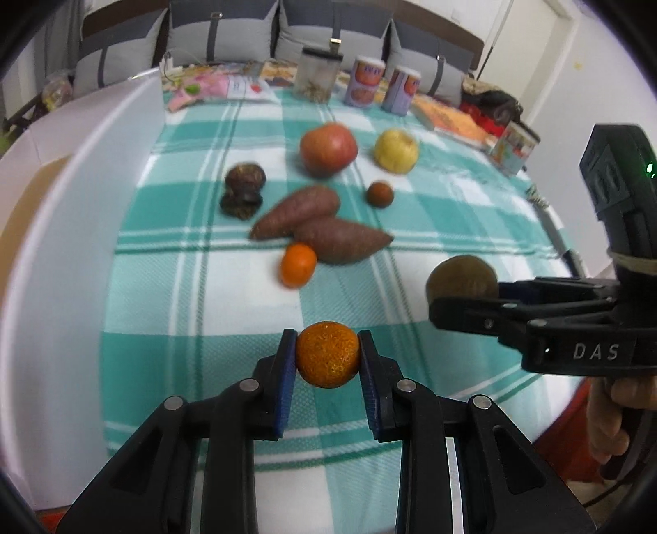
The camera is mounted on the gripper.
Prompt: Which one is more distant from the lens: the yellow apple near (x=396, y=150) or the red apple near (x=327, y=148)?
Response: yellow apple

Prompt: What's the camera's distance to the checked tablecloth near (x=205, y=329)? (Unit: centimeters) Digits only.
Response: 16.9

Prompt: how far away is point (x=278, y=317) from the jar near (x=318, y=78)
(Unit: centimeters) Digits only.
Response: 46.9

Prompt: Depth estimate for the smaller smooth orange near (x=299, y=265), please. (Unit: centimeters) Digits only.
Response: 18.5

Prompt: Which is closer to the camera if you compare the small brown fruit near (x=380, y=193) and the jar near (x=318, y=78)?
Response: small brown fruit

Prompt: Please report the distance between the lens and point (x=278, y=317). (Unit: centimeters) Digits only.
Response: 18.7

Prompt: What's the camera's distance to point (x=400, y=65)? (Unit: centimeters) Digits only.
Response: 97.2

